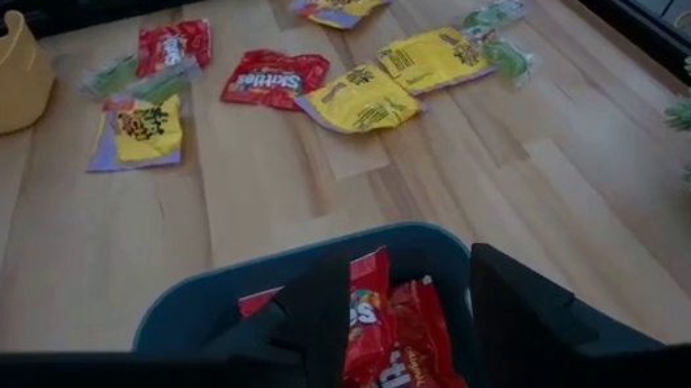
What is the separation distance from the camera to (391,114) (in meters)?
0.327

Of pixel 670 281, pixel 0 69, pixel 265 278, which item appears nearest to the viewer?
pixel 265 278

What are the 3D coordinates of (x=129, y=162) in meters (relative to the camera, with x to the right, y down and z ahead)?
(-0.166, -0.024, 0.333)

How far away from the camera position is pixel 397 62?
36.8 cm

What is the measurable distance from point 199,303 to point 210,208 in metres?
0.104

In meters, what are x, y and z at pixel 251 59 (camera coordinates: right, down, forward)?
(-0.085, -0.122, 0.388)

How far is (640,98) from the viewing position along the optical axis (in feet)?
1.065

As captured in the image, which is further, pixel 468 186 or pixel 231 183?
pixel 231 183

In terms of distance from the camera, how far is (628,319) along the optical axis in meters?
0.226

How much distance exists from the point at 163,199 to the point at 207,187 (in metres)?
0.031

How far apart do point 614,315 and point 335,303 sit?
215mm

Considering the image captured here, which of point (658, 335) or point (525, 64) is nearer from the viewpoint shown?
point (658, 335)

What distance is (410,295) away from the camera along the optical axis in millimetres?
217

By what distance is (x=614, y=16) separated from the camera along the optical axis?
14.94 inches

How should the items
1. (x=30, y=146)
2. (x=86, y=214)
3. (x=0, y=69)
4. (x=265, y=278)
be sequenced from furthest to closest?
1. (x=30, y=146)
2. (x=0, y=69)
3. (x=86, y=214)
4. (x=265, y=278)

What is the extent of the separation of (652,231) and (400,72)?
21.8cm

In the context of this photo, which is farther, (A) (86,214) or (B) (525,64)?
(B) (525,64)

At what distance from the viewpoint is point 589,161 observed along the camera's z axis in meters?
0.293

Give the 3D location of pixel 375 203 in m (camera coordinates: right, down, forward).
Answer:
(0.021, 0.006, 0.290)

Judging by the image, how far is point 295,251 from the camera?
0.207 m

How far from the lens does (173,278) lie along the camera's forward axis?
270 millimetres

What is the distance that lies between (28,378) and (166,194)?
0.294 metres
